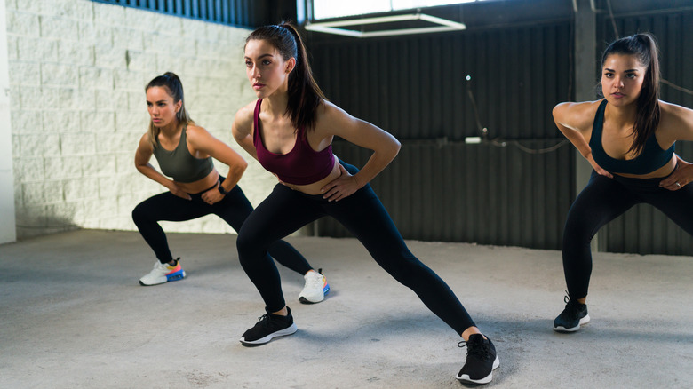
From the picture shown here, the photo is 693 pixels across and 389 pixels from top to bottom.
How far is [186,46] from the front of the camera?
724cm

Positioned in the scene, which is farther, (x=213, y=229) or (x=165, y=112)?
(x=213, y=229)

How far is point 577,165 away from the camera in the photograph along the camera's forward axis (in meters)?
5.68

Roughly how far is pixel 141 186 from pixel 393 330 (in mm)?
4606

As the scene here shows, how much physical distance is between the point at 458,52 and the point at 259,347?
414cm

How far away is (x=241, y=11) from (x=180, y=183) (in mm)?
4251

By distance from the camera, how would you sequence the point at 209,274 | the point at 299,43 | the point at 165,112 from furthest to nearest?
the point at 209,274 → the point at 165,112 → the point at 299,43

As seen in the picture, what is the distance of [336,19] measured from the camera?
556 centimetres

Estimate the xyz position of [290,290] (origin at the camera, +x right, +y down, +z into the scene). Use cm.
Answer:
(-34, 59, 403)

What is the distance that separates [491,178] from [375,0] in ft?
6.92

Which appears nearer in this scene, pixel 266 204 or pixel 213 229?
pixel 266 204

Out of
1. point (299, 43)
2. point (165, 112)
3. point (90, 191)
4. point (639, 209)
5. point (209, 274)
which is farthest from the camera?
point (90, 191)

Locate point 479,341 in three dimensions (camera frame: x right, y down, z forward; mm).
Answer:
(506, 560, 2502)

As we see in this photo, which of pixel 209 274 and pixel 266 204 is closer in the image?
pixel 266 204

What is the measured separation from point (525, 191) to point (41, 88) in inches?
182

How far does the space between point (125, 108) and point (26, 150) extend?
108 centimetres

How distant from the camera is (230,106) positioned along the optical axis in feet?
25.4

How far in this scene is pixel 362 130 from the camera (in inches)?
101

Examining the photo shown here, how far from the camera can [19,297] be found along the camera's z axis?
3988 millimetres

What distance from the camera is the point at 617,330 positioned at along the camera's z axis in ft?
10.2

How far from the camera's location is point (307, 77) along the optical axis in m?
2.63

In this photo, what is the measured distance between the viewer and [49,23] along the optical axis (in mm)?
6148

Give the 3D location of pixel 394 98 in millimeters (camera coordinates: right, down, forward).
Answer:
(479, -971, 6613)
